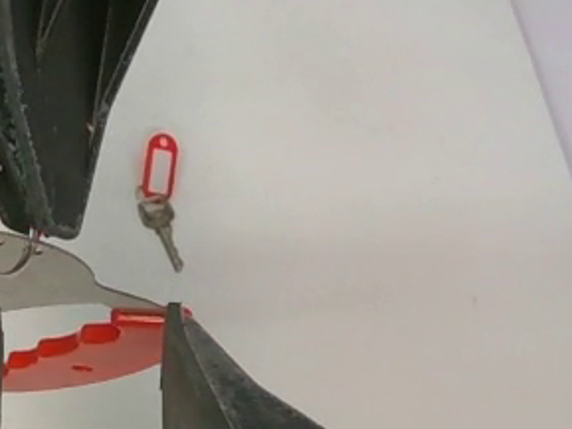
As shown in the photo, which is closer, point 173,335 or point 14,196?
point 173,335

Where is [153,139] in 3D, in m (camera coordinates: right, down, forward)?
(-0.091, -0.052, 0.583)

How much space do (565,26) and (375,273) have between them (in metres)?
0.368

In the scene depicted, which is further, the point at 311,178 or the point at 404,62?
the point at 404,62

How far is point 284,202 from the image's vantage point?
648 millimetres

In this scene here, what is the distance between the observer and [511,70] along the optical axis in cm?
88.9

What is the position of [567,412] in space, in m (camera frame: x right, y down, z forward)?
(0.217, 0.158, 0.743)

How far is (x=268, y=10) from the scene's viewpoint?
718 millimetres

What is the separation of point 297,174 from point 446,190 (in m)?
0.155

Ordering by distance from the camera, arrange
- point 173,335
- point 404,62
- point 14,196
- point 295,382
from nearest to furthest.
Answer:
point 173,335, point 14,196, point 295,382, point 404,62

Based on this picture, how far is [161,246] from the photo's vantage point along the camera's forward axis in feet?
1.856

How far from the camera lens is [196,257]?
580mm

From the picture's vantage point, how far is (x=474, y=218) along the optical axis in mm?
768

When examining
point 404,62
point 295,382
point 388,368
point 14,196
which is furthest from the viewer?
point 404,62

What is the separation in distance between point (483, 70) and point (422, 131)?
0.423ft

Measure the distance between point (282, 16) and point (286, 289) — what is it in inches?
9.54

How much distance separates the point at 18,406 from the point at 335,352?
0.792ft

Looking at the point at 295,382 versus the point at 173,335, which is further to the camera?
the point at 295,382

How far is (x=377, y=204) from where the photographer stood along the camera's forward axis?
70.6 centimetres

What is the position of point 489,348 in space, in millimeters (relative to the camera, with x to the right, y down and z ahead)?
(153, 106, 718)

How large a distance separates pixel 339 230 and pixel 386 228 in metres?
0.049

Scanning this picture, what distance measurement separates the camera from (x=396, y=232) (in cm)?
70.8

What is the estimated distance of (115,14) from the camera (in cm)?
18.0
